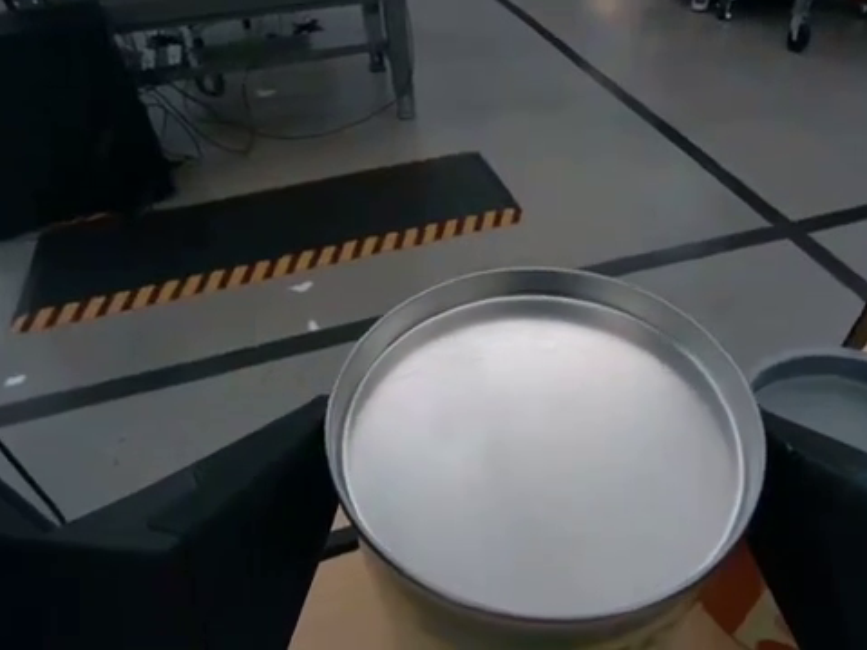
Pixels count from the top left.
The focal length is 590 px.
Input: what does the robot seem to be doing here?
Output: It seems to be grasping a round can.
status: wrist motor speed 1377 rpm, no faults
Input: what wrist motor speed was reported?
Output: The reported wrist motor speed is 1377 rpm.
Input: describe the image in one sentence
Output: A close view of a round silver-topped can between dark gripper fingers, with a grey floor marked by black lines and a black mat with a striped edge behind it.
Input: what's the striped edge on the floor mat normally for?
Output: warning people of a trip hazard
